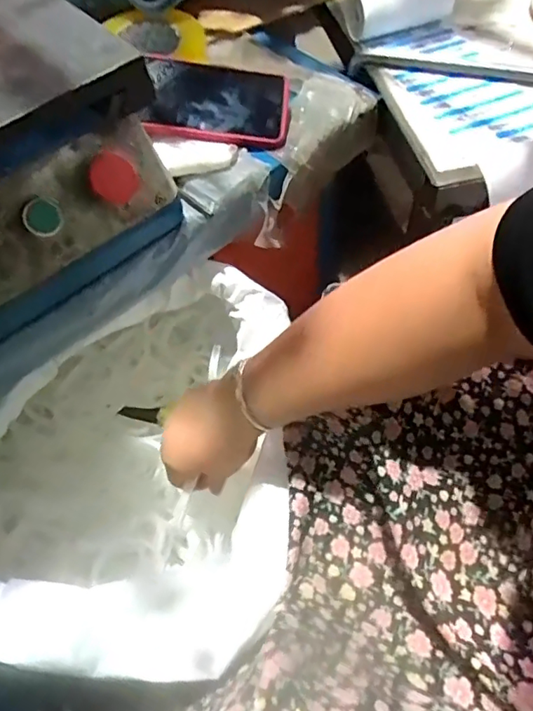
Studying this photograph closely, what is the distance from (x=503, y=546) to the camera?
1.279ft

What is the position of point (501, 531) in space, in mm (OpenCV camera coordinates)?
(172, 129, 391)

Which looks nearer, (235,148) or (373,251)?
(235,148)

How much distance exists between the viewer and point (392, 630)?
0.386 m

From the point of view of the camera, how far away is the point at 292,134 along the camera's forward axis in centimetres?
57.7

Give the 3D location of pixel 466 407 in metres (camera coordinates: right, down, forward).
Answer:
(0.143, 0.038, 0.383)

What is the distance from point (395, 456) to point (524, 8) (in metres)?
0.580

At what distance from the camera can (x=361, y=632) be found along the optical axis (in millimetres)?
382

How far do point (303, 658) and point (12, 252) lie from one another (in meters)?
0.363

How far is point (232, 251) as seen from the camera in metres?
0.608

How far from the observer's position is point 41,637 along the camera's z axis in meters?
0.399

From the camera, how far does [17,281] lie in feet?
1.403

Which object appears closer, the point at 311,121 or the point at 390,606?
the point at 390,606

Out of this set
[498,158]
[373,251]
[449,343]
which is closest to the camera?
[449,343]

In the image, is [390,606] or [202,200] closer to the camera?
[390,606]

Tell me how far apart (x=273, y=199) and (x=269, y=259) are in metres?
0.077

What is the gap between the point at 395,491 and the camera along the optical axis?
1.244ft

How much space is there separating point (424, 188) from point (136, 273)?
0.308 metres

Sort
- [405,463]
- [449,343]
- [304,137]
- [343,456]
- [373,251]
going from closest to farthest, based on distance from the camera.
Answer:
[449,343]
[405,463]
[343,456]
[304,137]
[373,251]

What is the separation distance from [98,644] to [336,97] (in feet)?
1.864

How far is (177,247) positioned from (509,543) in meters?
0.389

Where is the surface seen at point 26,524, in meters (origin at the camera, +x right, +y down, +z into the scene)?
(-0.227, 0.159, 0.504)

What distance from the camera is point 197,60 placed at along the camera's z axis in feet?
1.861
